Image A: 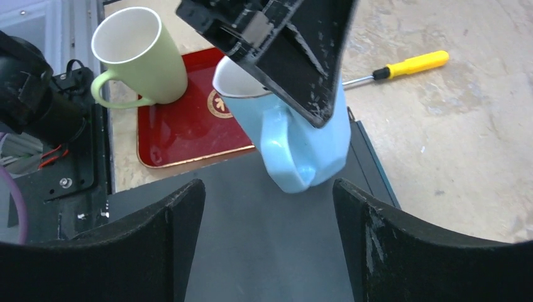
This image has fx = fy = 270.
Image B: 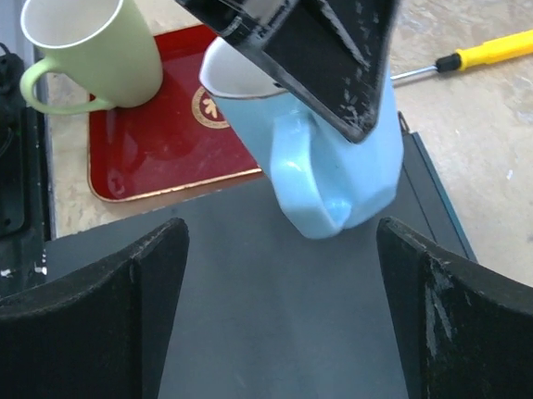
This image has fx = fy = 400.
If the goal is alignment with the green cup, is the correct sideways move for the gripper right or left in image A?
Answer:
left
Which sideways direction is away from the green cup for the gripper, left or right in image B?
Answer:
right
